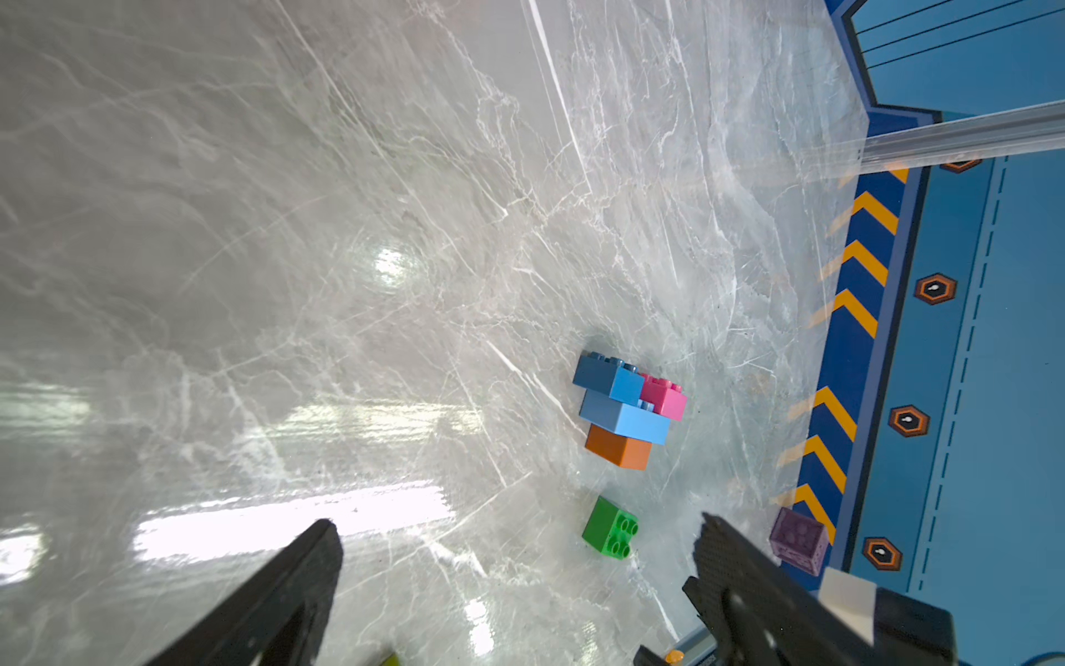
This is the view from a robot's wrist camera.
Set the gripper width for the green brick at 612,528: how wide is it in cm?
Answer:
3.6 cm
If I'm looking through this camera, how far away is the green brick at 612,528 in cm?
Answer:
27.2 cm
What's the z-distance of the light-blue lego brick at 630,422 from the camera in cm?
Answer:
24.5 cm
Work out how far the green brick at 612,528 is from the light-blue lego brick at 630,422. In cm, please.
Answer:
8.4 cm
